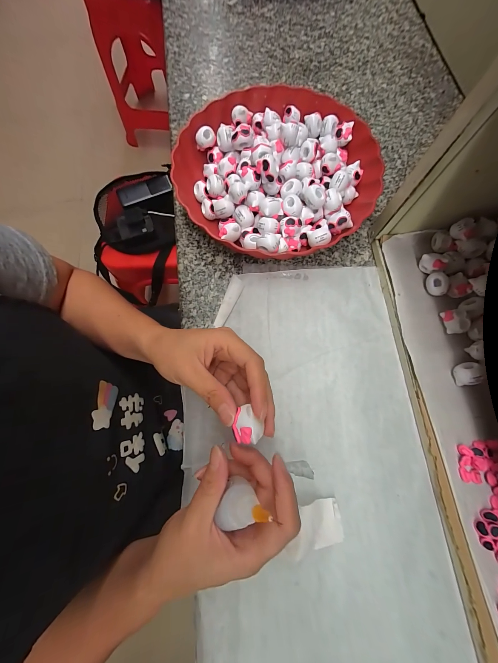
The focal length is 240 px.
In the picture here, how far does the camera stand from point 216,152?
0.32m

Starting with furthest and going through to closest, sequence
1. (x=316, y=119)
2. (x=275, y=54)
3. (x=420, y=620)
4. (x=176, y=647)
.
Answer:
(x=176, y=647) > (x=275, y=54) > (x=316, y=119) > (x=420, y=620)

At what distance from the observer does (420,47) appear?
1.336 feet

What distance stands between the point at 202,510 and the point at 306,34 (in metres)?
0.69

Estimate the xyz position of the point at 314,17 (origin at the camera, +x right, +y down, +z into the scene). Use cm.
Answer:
(11.5, -55.5, 43.1)

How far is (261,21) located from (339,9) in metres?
0.14

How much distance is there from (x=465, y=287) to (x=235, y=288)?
0.813 ft

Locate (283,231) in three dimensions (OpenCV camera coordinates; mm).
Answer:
(39, -113, 276)

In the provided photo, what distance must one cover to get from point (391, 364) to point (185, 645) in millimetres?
1479

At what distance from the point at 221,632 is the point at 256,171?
17.77 inches

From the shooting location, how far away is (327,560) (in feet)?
0.73

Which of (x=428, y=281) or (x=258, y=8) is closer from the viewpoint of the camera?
(x=428, y=281)

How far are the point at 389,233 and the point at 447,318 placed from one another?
11.3cm

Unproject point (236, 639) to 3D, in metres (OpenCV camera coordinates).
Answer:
(-0.011, 0.271, 0.214)

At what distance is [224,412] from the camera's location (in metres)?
0.17

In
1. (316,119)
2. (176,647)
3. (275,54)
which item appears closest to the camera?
(316,119)

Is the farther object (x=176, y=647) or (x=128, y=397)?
(x=176, y=647)

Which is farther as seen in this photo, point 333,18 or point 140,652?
point 140,652

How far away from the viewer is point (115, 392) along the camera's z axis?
9.22 inches

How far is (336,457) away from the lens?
0.25 meters

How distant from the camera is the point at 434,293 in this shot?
268mm

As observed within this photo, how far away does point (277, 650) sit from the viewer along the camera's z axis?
0.21 m

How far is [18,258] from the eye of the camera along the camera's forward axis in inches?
8.71
